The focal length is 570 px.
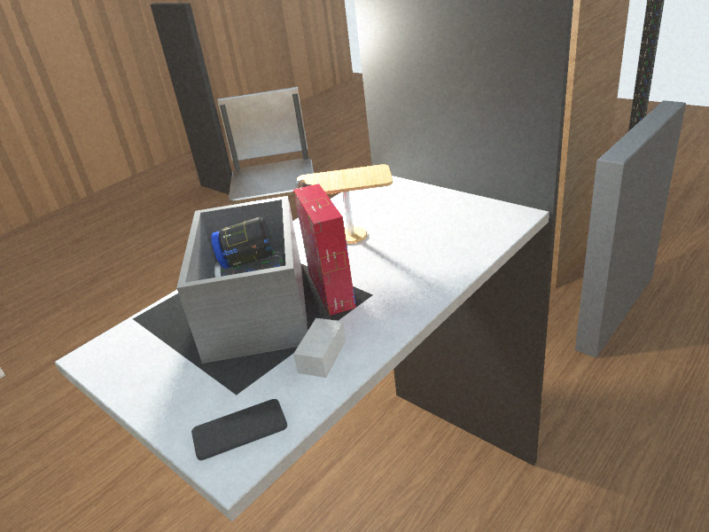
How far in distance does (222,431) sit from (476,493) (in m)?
1.185

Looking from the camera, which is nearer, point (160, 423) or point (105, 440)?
point (160, 423)

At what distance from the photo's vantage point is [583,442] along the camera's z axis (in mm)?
1933

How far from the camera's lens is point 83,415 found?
7.626 ft

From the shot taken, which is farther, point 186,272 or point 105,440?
point 105,440

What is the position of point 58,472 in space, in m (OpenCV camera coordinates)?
(-1.077, 0.751, 2.089)

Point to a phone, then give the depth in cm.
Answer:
[237,429], 90.2 cm

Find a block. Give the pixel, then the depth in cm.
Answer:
[320,348], 98.9 cm

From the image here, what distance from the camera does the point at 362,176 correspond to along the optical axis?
51.85 inches

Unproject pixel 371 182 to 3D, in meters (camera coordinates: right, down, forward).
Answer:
(0.039, -0.188, 1.286)

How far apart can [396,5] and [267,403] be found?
100.5 cm

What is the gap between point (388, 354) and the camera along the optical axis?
1022mm

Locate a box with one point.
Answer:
(325, 247)

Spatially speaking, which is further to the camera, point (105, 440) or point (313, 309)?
point (105, 440)

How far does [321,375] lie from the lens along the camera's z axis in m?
0.990

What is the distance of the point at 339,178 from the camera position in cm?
132.3

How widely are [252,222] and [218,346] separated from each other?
25.0cm

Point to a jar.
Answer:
(243,243)

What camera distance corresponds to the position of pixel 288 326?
104.3 centimetres

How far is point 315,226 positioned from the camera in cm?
103.1

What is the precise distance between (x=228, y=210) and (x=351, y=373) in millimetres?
463
